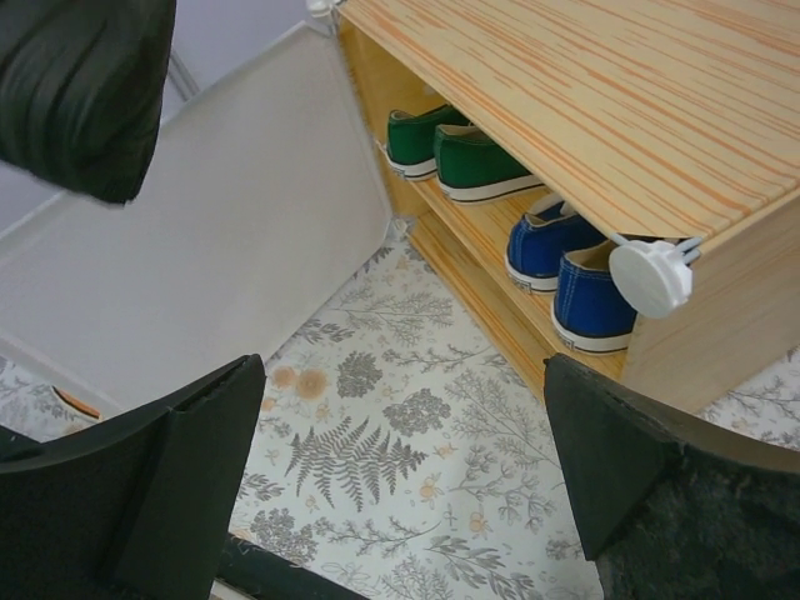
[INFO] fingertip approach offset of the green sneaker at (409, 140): 362 mm
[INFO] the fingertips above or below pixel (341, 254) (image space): below
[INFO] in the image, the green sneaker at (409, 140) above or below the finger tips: above
